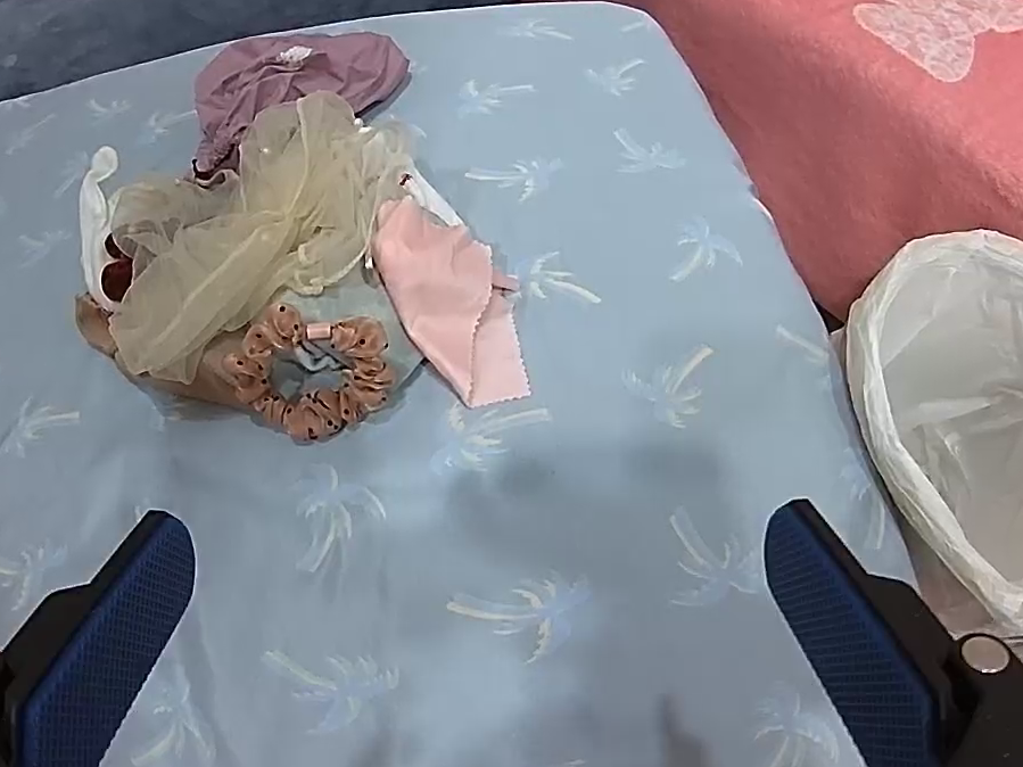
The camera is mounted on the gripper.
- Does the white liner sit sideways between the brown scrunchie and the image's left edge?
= no
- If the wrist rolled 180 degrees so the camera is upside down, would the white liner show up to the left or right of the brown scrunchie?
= left
